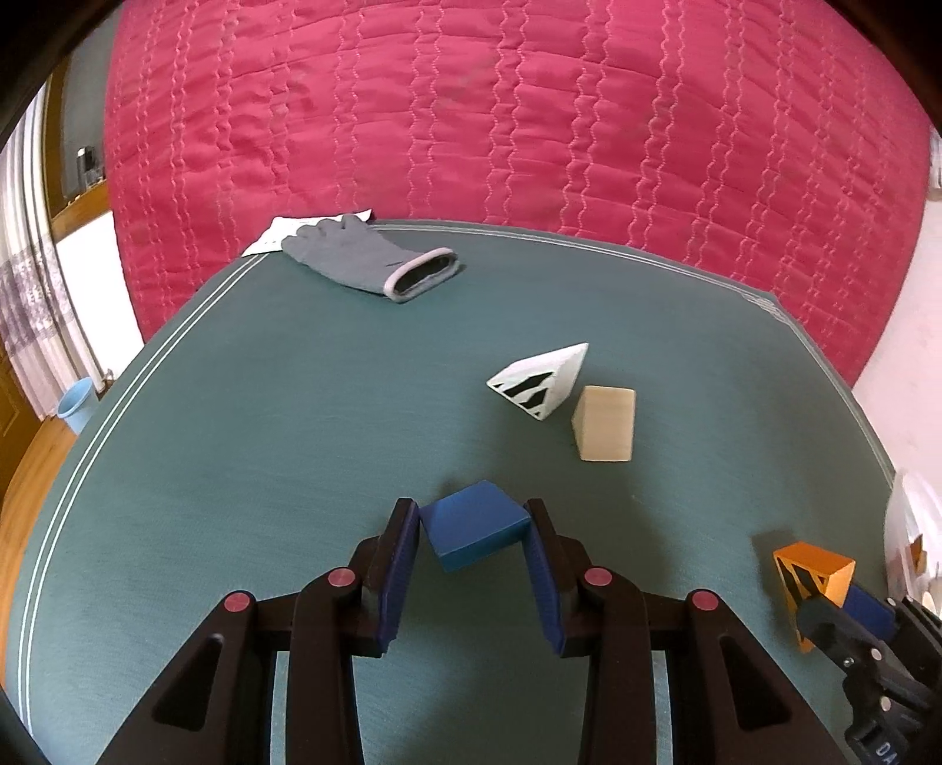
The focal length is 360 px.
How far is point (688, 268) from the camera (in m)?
0.42
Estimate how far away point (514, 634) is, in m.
0.12
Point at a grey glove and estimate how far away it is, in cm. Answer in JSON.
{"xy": [348, 253], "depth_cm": 29.6}
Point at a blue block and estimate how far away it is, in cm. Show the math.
Location: (476, 521)
Edges: (430, 543), (516, 503)
Span in pixels = sqrt((516 - 430)**2 + (543 - 503)**2) = 95 px
Actual span ~ 3.0 cm
Depth = focal length * actual span / span in pixels = 360 * 3.0 / 95 = 11.4 cm
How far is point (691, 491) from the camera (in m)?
0.17
